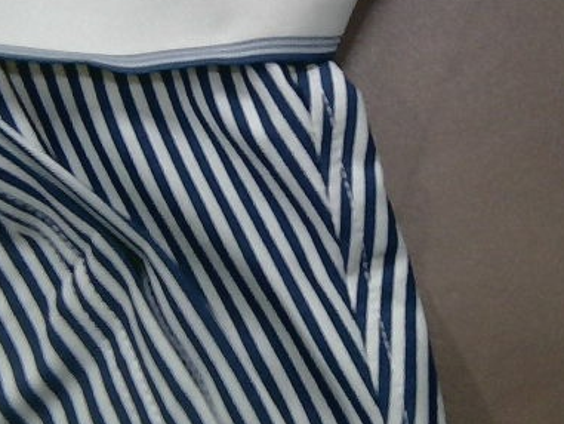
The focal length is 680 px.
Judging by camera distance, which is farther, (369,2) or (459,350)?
(369,2)

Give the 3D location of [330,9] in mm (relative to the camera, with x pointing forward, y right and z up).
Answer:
(177, 13, 52)

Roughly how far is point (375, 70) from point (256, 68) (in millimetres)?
33

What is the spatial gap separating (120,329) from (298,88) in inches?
3.00

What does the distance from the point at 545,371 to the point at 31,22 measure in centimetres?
16.2

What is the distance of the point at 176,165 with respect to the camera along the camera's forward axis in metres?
0.181

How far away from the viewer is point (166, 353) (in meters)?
0.171

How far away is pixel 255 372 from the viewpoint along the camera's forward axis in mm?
170

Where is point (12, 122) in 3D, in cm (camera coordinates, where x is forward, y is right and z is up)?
(18.8, -7.3, 2.4)

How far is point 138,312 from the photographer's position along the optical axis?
0.173 m

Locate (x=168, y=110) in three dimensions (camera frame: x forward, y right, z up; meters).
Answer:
(0.187, -0.031, 0.028)

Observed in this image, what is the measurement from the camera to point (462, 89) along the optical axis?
181 mm

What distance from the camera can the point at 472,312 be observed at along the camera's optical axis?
0.555 feet

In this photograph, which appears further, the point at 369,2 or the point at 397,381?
the point at 369,2

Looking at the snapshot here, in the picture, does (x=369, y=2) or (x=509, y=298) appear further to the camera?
(x=369, y=2)

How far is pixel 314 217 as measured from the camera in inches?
6.78

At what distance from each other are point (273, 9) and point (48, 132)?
0.070m

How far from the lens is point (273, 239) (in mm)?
174

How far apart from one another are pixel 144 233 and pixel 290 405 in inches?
2.30

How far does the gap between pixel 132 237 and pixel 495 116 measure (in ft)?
0.328

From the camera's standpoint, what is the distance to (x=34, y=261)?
7.24 inches
